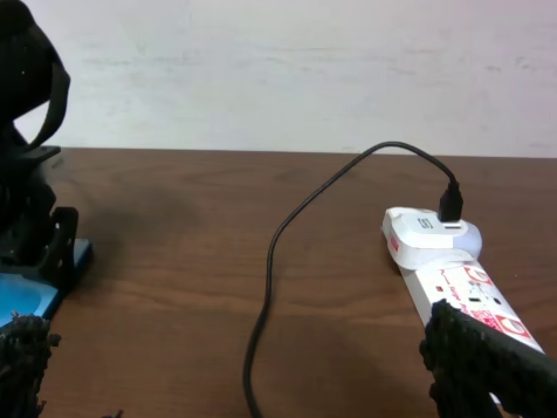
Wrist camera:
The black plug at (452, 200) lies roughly 30.5 centimeters from the fingertips.
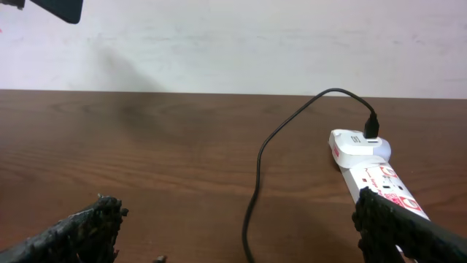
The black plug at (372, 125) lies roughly 30.4 centimeters from the fingertips.
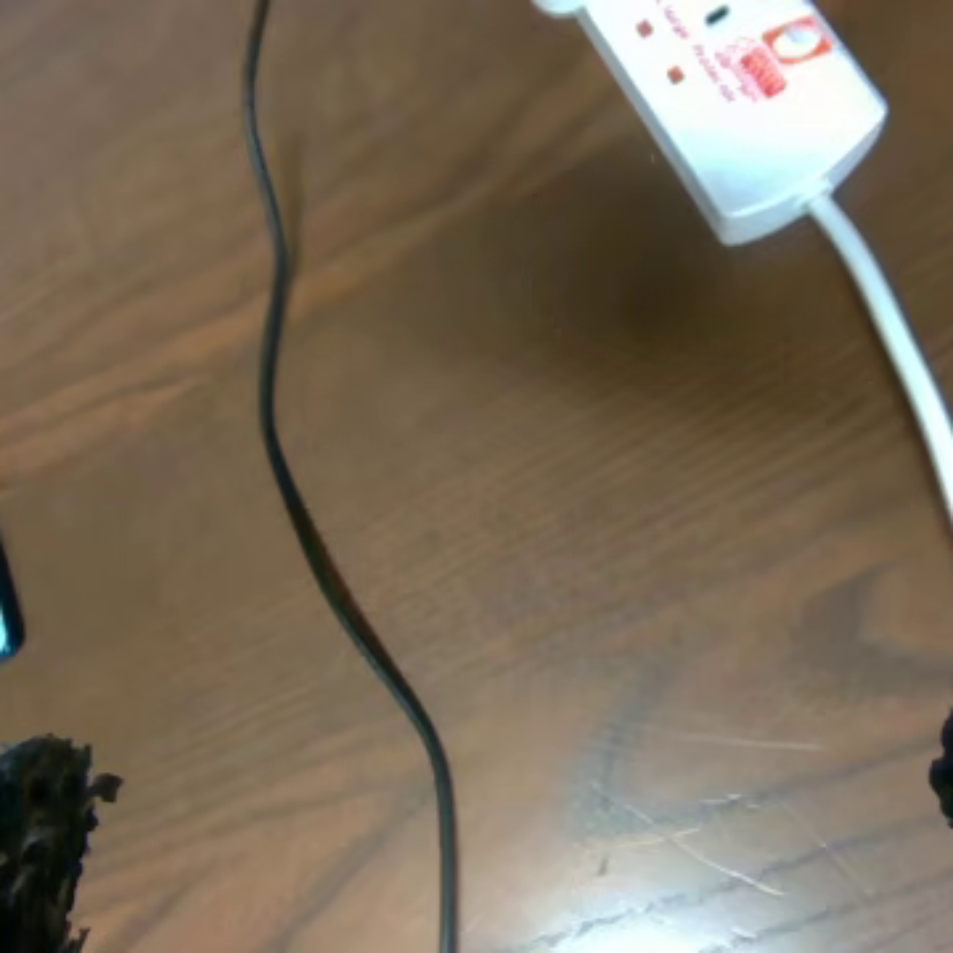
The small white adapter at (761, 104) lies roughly 26.4 centimeters from the fingertips.
